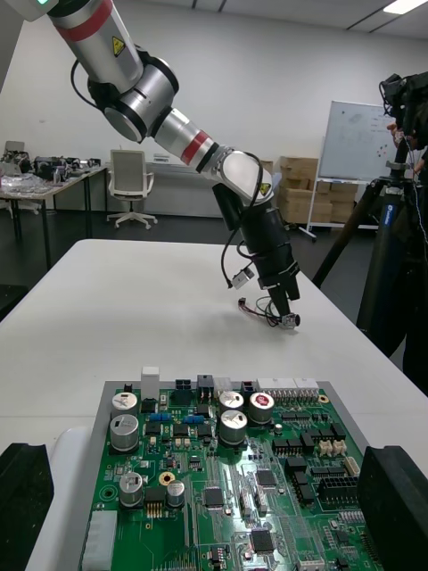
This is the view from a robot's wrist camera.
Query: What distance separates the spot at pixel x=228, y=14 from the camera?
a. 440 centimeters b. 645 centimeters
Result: a
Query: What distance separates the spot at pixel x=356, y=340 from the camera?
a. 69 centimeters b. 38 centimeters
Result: a
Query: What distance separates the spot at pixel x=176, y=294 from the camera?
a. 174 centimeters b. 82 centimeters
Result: b
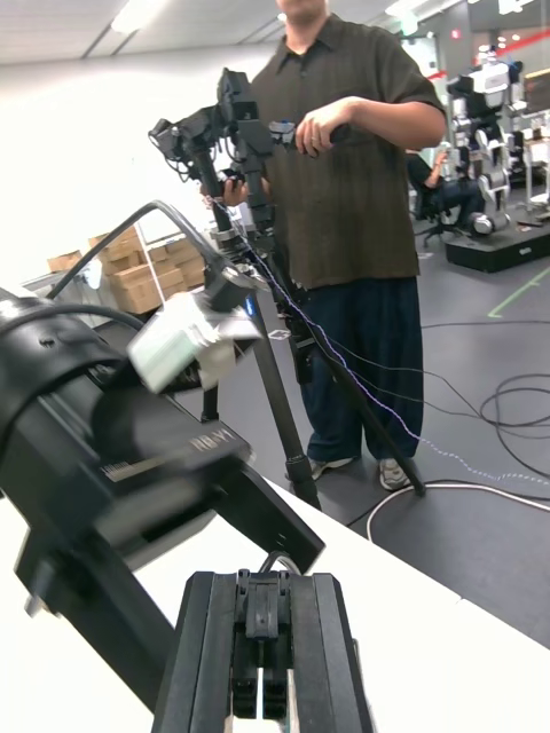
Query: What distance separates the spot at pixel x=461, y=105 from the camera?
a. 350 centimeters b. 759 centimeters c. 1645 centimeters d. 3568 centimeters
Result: a
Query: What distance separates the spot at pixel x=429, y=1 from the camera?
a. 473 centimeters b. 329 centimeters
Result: a
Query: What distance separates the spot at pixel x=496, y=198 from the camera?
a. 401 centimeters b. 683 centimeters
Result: a
